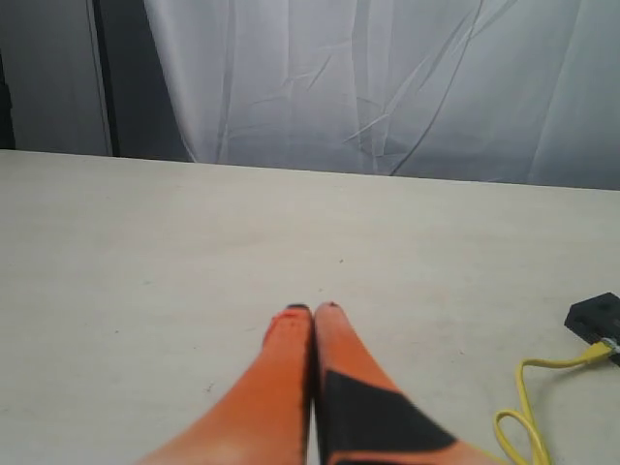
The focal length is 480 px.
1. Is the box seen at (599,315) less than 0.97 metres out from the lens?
yep
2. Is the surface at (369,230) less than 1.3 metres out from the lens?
yep
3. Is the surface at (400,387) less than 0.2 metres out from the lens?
nope
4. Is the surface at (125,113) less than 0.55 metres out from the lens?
nope
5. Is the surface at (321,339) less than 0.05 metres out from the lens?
nope
